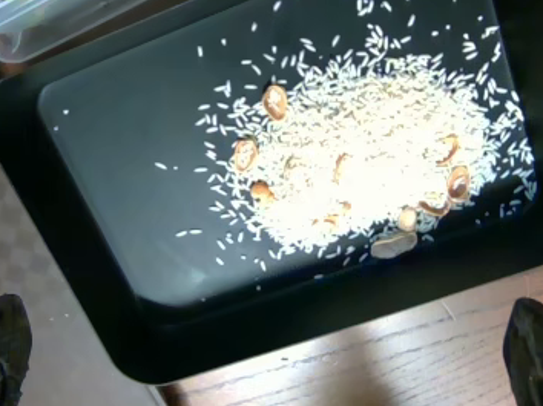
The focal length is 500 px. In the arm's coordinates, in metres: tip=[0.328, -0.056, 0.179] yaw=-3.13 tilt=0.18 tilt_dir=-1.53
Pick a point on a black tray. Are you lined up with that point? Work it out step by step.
Black tray: at (83, 127)
Where the gripper would land: (264, 136)
Offset right in the image ≈ -0.102 m
Offset up in the image ≈ 0.003 m
Image right, in the arm's axes = (cos(yaw), sin(yaw)) = (cos(-3.13), sin(-3.13)) = (-1.000, -0.012)
Image up, in the arm's axes = (-sin(yaw), cos(yaw)) = (0.012, -1.000)
Move = offset right × image right + offset up × image up = -0.102 × (-1.000, -0.012) + 0.003 × (0.012, -1.000) = (0.102, -0.002) m
Goal = tip + move = (0.328, -0.056) + (0.102, -0.002) = (0.430, -0.058) m
Length of the move = √(0.102² + (-0.002)²) = 0.102 m
Lined up (within 0.02 m)? 0.102 ≥ 0.02, so no
